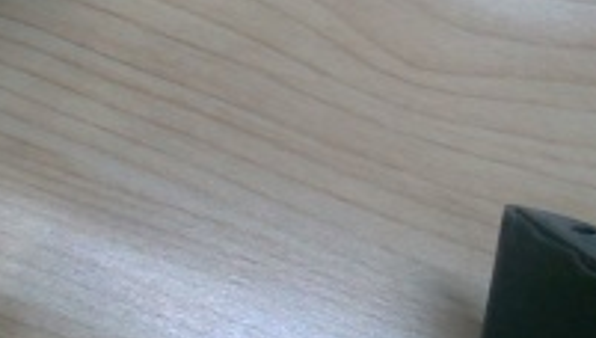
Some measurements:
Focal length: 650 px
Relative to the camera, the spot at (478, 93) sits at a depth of 136 millimeters.
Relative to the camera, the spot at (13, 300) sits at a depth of 98 millimeters.
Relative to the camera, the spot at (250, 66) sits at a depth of 131 millimeters.
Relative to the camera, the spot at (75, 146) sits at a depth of 115 millimeters.
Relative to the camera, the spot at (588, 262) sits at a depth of 79 millimeters.
